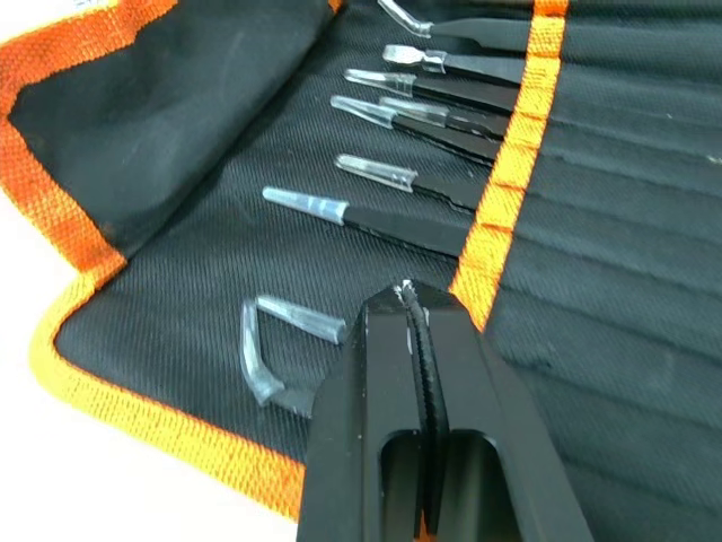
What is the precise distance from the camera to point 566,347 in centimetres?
9.6

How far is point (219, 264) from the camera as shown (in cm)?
12.0

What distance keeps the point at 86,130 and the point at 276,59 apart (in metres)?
0.067

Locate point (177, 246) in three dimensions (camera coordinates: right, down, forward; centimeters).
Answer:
(-5.1, -0.6, 12.6)

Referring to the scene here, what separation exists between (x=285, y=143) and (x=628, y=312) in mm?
108

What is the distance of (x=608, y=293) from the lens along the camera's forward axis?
0.331 ft

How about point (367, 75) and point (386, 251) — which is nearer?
point (386, 251)

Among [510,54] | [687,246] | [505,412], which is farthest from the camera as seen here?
[510,54]

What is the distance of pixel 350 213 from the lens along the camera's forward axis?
12.4 cm

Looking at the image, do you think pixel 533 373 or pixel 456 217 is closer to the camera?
pixel 533 373

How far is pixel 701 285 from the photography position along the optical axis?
0.099 metres

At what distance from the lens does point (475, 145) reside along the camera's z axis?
132 millimetres

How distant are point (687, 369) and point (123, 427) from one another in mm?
121

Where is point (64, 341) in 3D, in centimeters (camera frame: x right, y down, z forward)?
(-7.3, 1.8, 11.1)

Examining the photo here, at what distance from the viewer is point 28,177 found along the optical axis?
0.111 metres

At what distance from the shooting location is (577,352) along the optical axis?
9.5cm

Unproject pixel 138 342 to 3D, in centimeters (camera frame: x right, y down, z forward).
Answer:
(-5.3, 1.8, 10.8)

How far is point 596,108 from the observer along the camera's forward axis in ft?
0.438

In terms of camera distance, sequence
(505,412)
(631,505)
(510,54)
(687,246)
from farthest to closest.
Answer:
(510,54) > (687,246) > (631,505) > (505,412)

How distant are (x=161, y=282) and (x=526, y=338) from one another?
3.65 inches

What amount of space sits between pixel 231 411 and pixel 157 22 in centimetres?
11.6

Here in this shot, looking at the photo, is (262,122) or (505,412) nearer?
(505,412)

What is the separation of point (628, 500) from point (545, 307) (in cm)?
4.0
